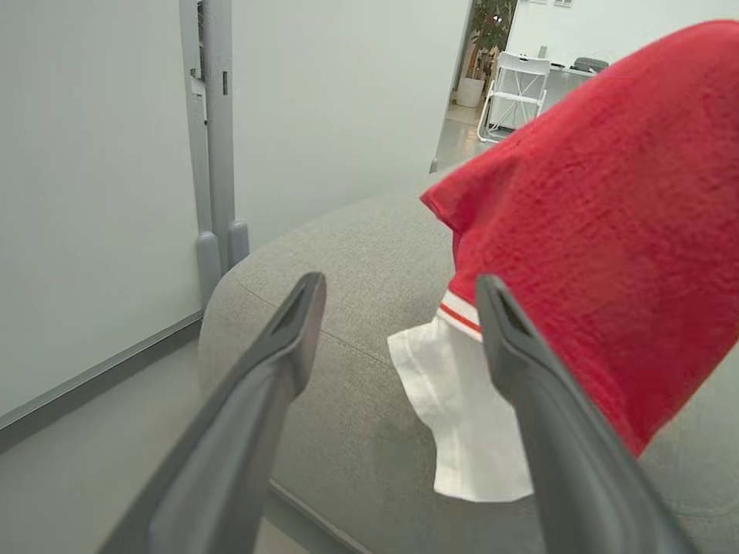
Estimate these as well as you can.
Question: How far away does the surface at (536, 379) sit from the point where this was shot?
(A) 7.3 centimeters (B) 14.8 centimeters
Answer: A

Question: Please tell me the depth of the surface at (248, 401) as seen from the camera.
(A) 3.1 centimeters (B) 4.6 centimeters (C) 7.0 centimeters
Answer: C

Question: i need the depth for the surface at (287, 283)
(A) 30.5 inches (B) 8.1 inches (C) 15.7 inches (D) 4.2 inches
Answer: C

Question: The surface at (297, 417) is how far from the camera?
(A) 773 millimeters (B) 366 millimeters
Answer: B

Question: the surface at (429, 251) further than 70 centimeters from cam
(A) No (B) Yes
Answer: A

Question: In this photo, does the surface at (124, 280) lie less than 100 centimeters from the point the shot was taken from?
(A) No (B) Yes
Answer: B

